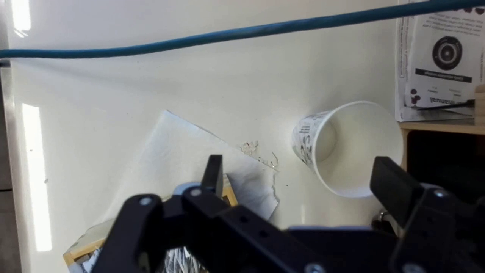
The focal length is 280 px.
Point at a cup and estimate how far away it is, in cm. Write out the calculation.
Location: (347, 135)
Edge pixels: (318, 176), (382, 107)
Size in pixels = √((382 − 318)² + (176 − 107)²) = 94 px
True size ≈ 11.3 cm
Depth = focal length × true size ÷ size in pixels = 280 × 11.3 ÷ 94 = 33.7 cm
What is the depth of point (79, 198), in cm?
32.8
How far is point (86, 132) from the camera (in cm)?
32.2
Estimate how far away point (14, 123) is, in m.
0.311
